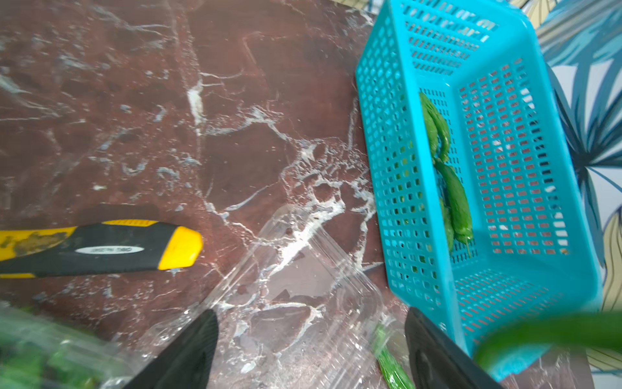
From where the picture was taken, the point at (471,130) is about 0.35 m away.
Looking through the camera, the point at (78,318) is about 0.16 m away.
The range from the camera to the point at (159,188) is 0.19 m.
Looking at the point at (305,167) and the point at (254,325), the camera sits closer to the point at (254,325).
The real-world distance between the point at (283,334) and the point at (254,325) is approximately 0.03 m.
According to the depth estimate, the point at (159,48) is 0.21 m from the camera.
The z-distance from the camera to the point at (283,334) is 0.21 m.
